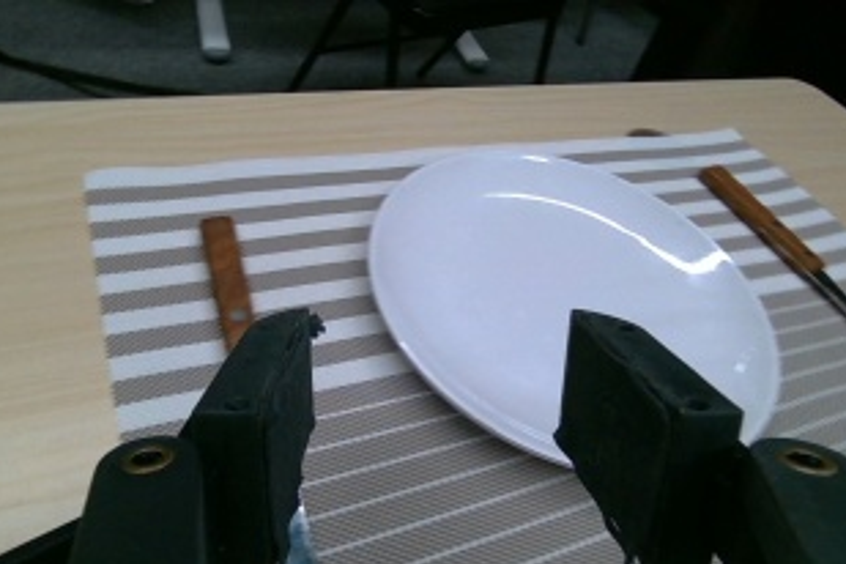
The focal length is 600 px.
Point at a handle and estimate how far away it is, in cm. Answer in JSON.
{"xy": [757, 214], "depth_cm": 37.1}
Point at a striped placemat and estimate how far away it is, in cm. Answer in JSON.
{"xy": [469, 554], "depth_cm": 21.3}
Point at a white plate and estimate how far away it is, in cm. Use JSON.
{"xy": [518, 239], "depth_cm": 31.7}
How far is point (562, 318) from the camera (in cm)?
28.8
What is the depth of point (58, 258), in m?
0.262
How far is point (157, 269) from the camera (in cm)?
26.7
